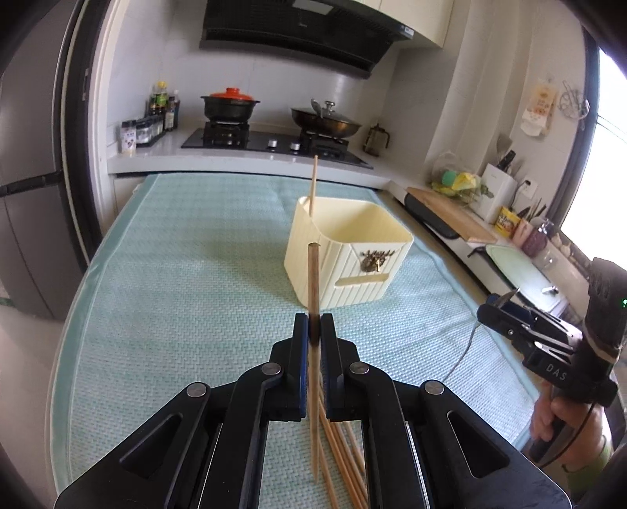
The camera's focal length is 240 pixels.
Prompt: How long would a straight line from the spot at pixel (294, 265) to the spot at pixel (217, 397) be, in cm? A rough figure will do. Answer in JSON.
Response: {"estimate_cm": 32}

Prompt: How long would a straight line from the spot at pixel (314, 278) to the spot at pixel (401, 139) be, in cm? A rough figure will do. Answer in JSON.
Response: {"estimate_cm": 125}

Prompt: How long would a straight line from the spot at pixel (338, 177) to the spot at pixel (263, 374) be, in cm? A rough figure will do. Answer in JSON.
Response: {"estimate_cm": 83}

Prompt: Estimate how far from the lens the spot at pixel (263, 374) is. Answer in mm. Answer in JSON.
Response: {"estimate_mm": 72}

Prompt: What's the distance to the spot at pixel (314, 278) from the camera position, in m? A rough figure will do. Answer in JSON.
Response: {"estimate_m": 0.14}

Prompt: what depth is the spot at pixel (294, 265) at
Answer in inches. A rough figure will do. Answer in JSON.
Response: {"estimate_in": 15}

